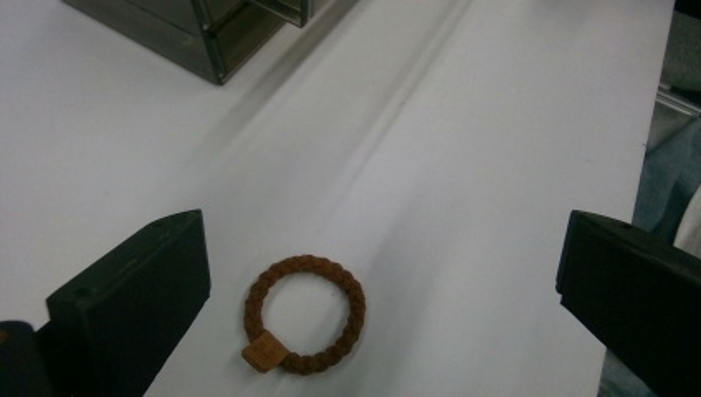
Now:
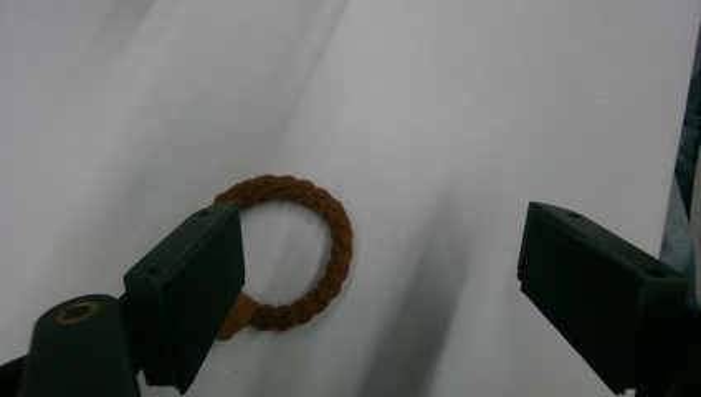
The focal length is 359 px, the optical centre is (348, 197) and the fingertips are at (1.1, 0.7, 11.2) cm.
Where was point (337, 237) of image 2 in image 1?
[354, 309]
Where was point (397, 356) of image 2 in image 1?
out of view
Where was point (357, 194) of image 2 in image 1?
[373, 279]
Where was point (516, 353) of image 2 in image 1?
out of view
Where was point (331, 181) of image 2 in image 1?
[355, 266]
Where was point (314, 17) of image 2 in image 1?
[359, 145]
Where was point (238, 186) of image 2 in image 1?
[276, 265]
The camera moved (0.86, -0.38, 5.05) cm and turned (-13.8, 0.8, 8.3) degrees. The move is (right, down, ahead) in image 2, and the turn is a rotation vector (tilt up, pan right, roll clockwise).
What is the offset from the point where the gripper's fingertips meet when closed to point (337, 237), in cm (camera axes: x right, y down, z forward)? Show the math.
In image 1: (354, 309)
Lens distortion: small
Corrected for the turn = (354, 309) rotated by (13.8, -0.8, -8.3) degrees = (358, 218)
Disparity in x = 358 − 337 = 21 px
Pixels from centre = 358 − 348 = 10 px
Depth = (focal length × move right − pixels from centre × move ahead) / disparity = (359 × 0.86 − 10 × 5.05) / 21 = (308.74 − 50.5) / 21 = 258.24 / 21 = 12.3 cm
Right of the camera = (x − centre x) × depth / focal length = (337 − 348) × 12.3 / 359 = -0.4 cm
Down from the camera = (y − centre y) × depth / focal length = (237 − 197) × 12.3 / 359 = 1.4 cm
Offset = (right, down, depth) − fingertips = (-0.4, 1.4, 12.3) − (1.1, 0.7, 11.2) = (-1.5, 0.7, 1.1) cm
Would closing now pinch that exact spot? maybe
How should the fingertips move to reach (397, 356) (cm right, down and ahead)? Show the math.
In image 1: out of view, so can't triangulate
Depth ≈ 12.1 cm
Right of the camera = (x − centre x) × depth / focal length = (397 − 348) × 12.1 / 359 = 1.7 cm
Down from the camera = (y − centre y) × depth / focal length = (356 − 197) × 12.1 / 359 = 5.4 cm
Offset = (right, down, depth) − fingertips = (1.7, 5.4, 12.1) − (1.1, 0.7, 11.2) = (0.6, 4.7, 0.9) cm
Would closing now pinch that exact spot? no
